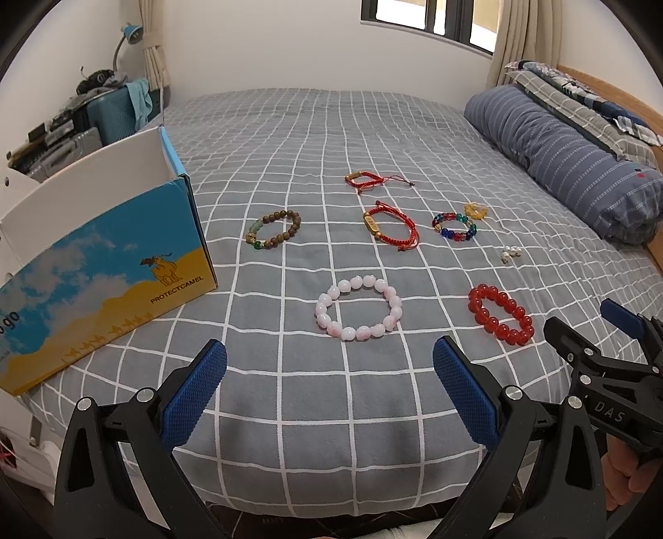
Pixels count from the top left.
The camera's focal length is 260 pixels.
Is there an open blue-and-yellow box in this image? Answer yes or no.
Yes

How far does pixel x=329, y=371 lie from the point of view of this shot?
Its depth is about 0.18 m.

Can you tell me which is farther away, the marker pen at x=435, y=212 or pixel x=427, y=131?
I can't answer that: there isn't a marker pen in the photo.

